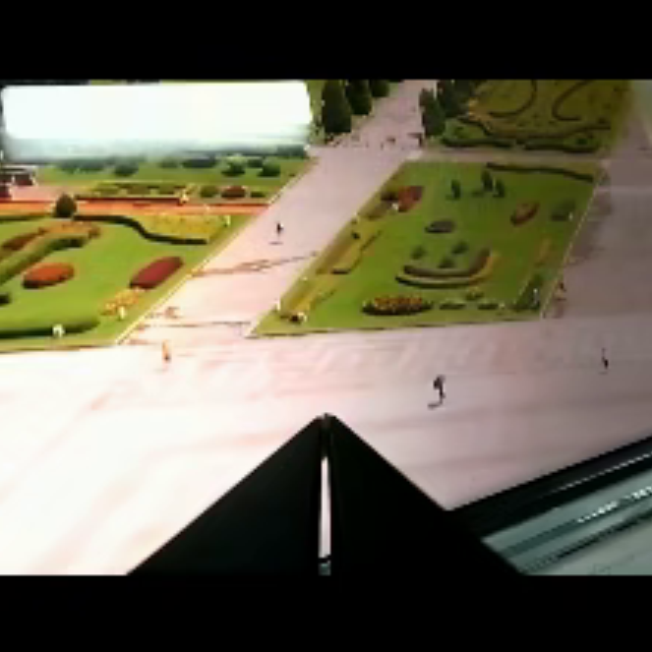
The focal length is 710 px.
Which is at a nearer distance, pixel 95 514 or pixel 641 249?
pixel 95 514

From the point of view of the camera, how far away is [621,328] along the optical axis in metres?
0.608

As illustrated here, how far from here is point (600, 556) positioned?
58.0 cm

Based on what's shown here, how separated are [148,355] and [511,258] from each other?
0.982 feet

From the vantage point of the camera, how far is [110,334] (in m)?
0.422

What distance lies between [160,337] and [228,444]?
0.079 meters

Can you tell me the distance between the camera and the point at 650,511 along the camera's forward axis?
2.013 ft

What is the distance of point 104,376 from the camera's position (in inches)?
16.43

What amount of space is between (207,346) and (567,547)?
0.336m

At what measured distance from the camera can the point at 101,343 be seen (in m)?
0.419

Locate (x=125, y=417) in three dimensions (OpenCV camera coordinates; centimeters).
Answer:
(-11.9, 5.5, 41.8)

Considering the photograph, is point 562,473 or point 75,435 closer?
point 75,435

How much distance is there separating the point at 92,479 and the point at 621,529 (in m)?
0.432

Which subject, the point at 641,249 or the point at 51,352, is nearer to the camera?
the point at 51,352

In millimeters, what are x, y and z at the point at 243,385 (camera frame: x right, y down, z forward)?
(-53, 38, 454)

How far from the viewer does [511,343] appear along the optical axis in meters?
0.556

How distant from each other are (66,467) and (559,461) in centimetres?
37.4

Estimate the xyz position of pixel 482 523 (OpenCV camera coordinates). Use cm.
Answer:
(11.7, 14.8, 53.1)

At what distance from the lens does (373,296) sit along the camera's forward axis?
1.668 feet

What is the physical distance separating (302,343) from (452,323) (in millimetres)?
126

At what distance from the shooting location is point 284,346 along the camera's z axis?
470 millimetres
